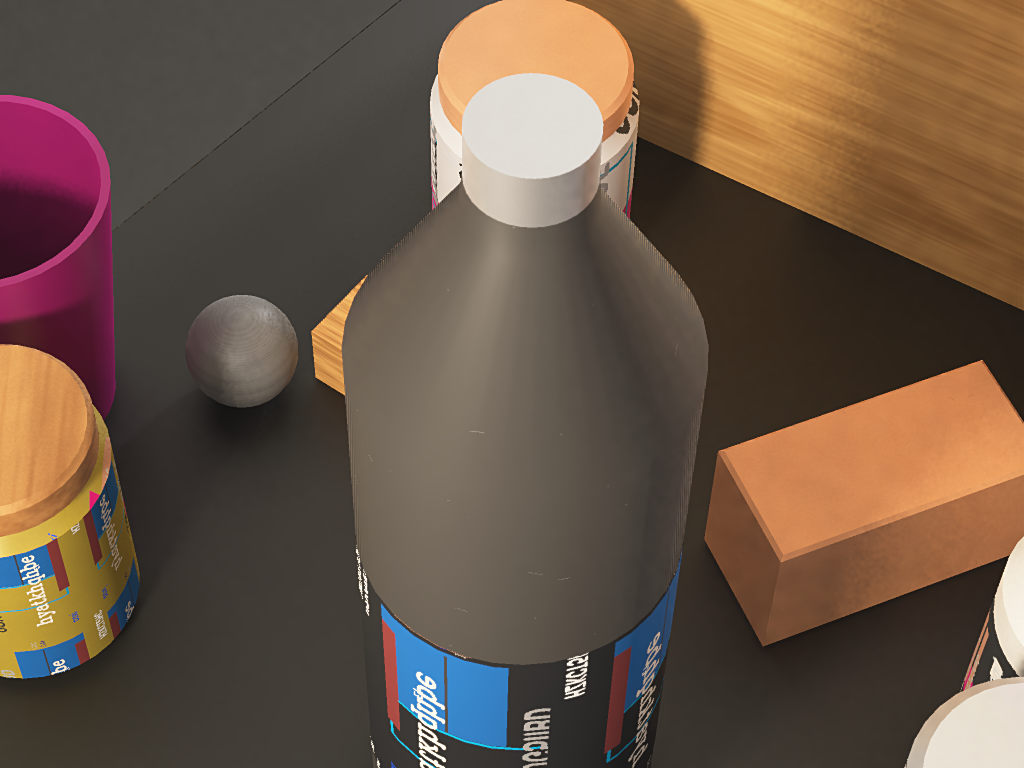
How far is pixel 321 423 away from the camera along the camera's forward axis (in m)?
0.817

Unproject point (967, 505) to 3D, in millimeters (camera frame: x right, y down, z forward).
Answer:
(148, 39, 743)

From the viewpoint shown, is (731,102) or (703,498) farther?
(731,102)

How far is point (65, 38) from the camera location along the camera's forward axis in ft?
7.075

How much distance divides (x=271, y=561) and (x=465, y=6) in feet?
0.898

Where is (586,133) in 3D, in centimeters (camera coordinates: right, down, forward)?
(1.6, -5.3, 48.4)

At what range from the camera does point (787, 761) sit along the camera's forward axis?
2.436 feet

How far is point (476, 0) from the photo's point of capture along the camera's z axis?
942 mm

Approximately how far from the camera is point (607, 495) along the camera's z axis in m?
0.530

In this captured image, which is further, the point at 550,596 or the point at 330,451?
the point at 330,451

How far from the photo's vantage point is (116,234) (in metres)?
0.867

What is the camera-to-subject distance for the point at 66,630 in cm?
73.3

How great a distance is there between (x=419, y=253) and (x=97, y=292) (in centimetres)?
26.1

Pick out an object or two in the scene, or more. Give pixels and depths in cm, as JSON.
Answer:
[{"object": "ball", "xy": [241, 351], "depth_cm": 79.1}, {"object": "block", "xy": [869, 501], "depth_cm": 73.4}]

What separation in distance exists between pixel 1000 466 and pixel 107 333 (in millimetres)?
302

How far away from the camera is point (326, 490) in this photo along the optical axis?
801 mm

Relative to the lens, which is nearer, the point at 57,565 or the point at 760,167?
the point at 57,565

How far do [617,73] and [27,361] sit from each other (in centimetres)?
22.6
